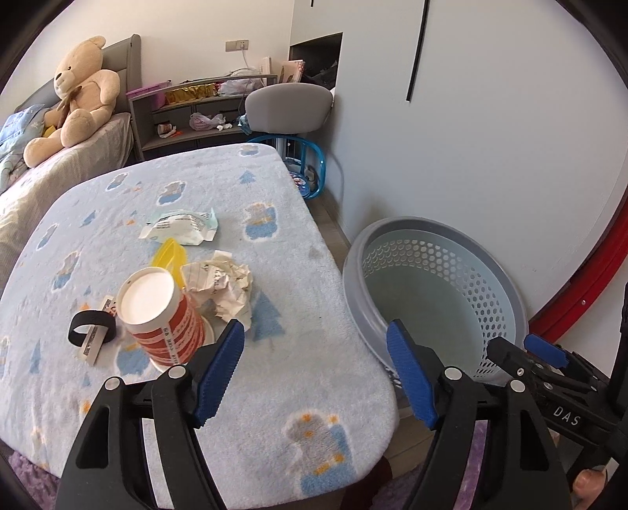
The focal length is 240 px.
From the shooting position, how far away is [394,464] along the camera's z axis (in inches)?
17.63

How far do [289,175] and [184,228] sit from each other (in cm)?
23.8

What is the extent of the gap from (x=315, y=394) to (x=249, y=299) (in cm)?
11.6

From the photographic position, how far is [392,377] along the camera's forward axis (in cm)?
20.0

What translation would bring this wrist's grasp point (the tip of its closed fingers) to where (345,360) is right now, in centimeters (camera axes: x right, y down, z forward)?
(2.8, 5.0, 7.8)

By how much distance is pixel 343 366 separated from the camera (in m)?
0.204

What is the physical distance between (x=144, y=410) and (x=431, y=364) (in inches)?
4.25

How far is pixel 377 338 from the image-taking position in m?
0.199

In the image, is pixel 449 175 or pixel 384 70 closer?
pixel 449 175

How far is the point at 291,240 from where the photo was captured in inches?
12.34

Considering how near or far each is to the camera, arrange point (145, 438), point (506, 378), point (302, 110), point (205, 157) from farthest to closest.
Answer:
point (302, 110)
point (205, 157)
point (506, 378)
point (145, 438)

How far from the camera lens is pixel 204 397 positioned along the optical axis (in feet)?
0.215

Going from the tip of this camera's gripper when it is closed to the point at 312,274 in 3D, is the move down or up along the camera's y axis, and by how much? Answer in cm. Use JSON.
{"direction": "up", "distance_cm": 2.8}

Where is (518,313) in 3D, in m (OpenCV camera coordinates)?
(0.276, 0.062, 0.238)

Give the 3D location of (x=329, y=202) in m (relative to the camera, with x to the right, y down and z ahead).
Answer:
(0.066, -0.312, 1.119)

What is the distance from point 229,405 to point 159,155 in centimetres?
141.3

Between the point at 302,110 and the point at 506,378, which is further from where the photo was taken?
the point at 302,110

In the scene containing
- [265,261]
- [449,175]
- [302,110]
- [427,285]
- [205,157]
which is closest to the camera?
[265,261]

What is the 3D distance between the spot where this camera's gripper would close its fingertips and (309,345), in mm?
94

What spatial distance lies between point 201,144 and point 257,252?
119.9 cm

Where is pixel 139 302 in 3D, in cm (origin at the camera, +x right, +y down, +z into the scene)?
(-12.6, 2.5, 13.8)

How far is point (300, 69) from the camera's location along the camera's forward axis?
1154 mm

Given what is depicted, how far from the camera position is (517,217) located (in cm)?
29.9

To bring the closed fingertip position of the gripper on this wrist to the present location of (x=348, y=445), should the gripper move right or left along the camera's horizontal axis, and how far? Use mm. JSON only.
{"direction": "right", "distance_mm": 27}

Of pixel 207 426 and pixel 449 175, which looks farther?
pixel 449 175

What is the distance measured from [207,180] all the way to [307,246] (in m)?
0.265

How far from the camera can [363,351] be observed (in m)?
0.216
